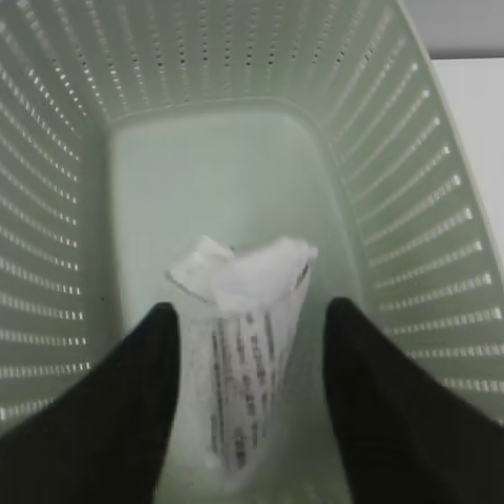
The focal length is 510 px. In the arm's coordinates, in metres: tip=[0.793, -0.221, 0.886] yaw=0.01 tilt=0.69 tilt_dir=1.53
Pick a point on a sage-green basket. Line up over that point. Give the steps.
Sage-green basket: at (48, 158)
Going straight down, the gripper lands at: (240, 355)
Gap right in the image ~ -0.072 m
Gap up in the image ~ 0.070 m
Image right, in the arm's axes = (cos(yaw), sin(yaw)) = (cos(0.01), sin(0.01)) = (1.000, 0.010)
Image up, in the arm's axes = (-sin(yaw), cos(yaw)) = (-0.010, 1.000)
Move = gap right * image right + gap up * image up = -0.072 * (1.000, 0.010) + 0.070 * (-0.010, 1.000) = (-0.073, 0.069) m
Target = tip + move = (0.793, -0.221) + (-0.073, 0.069) = (0.720, -0.152) m
Distance to move = sqrt((-0.073)**2 + 0.069**2) = 0.100 m
Already lined up (within 0.02 m)? 0.100 >= 0.02, so no
